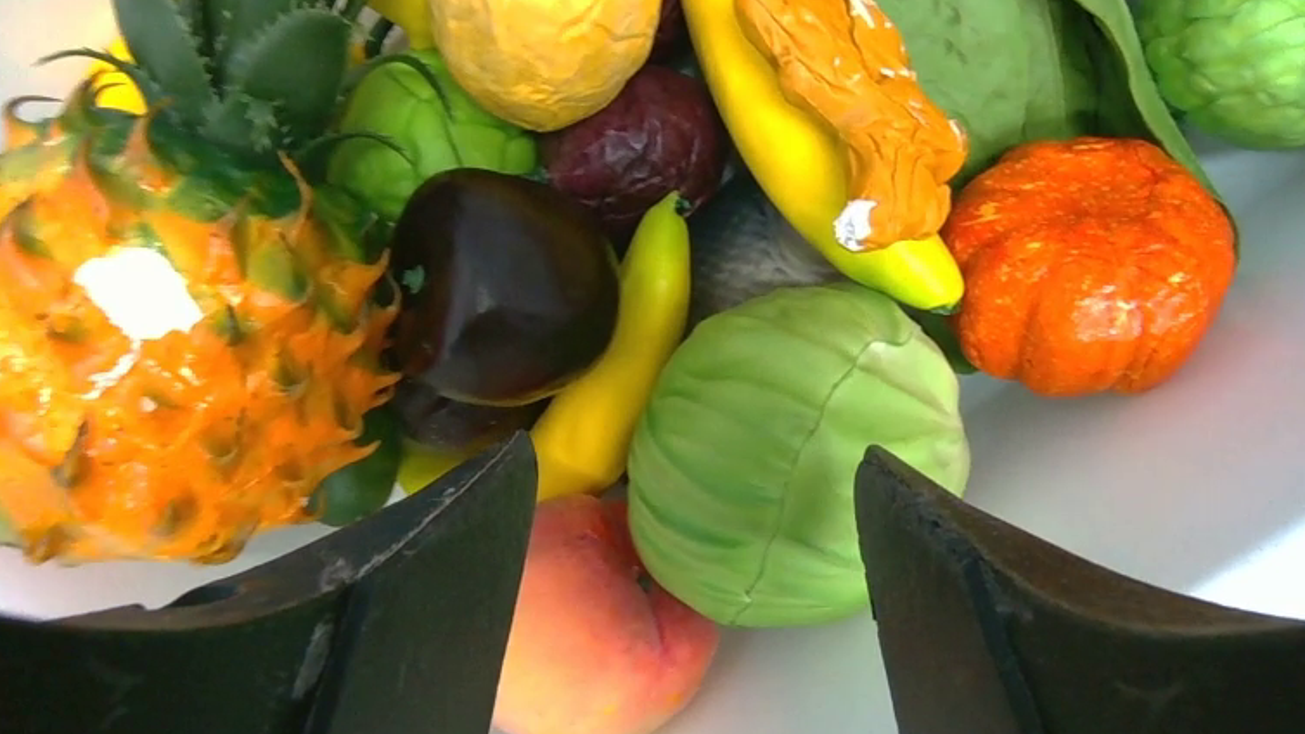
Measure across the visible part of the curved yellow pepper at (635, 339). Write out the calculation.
Actual span ≈ 8.9 cm
Opposite edges: (553, 497), (688, 239)
Span in the image = sqrt((688 - 553)^2 + (497 - 239)^2) = 291 px
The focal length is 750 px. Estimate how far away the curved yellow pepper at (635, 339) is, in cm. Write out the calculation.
Depth = focal length * actual span / span in the image = 750 * 8.9 / 291 = 22.9 cm
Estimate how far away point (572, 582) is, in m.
0.207
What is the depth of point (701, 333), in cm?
18.8
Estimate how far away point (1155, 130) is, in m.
0.207
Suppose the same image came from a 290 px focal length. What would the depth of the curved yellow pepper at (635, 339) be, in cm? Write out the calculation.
Depth = focal length * actual span / span in the image = 290 * 8.9 / 291 = 8.9 cm
